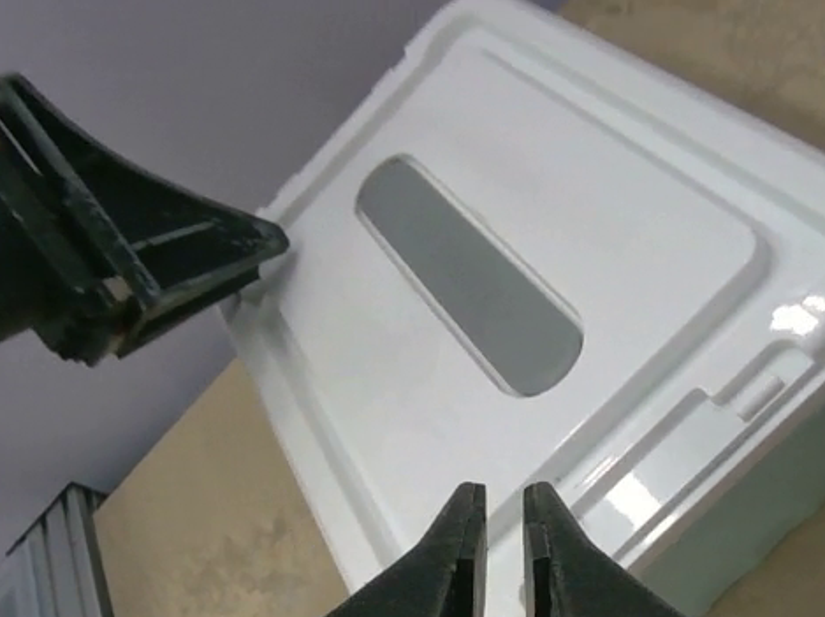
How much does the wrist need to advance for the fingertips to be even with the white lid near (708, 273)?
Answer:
roughly 9.6 cm
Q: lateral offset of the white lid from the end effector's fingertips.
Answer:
6.1 cm right
